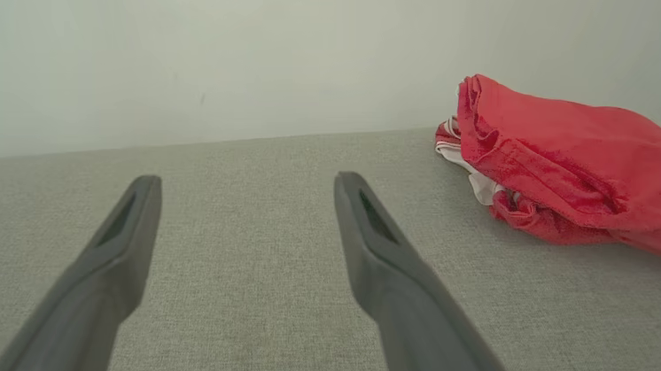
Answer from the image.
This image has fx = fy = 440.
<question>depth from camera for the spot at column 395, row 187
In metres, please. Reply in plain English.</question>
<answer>Somewhere near 0.380m.</answer>
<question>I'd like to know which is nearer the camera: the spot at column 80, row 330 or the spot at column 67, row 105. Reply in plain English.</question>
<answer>That would be the spot at column 80, row 330.</answer>
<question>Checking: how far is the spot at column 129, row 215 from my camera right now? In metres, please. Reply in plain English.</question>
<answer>0.088m.</answer>
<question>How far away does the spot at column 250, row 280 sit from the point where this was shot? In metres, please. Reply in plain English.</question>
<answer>Roughly 0.281m.</answer>
